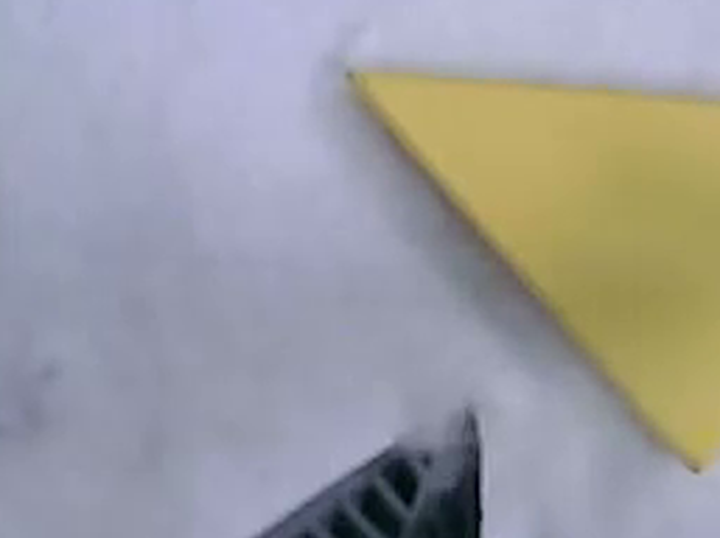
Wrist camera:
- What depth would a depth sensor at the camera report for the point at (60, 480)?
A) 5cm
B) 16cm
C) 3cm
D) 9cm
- B
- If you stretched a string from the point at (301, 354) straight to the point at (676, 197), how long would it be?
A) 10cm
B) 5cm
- B
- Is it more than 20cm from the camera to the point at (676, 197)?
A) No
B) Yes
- A
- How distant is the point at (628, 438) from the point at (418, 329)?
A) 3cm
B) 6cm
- A
